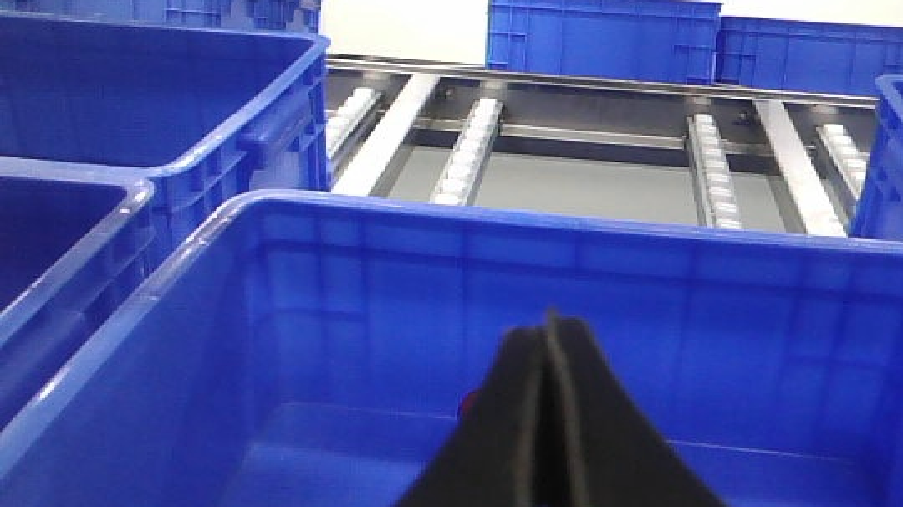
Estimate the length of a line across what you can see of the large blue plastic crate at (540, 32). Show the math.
Physical span ≈ 39.6 cm
Edges: (489, 29), (715, 44)
Apparent span = sqrt((715 - 489)^2 + (44 - 29)^2) = 226 px
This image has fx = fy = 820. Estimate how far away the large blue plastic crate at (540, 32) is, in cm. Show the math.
Depth = focal length * physical span / apparent span = 820 * 39.6 / 226 = 143.7 cm
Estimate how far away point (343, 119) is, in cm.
104.1
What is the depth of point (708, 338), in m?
0.503
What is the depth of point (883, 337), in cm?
48.9
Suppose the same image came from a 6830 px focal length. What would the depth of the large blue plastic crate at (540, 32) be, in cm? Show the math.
Depth = focal length * physical span / apparent span = 6830 * 39.6 / 226 = 1196.8 cm
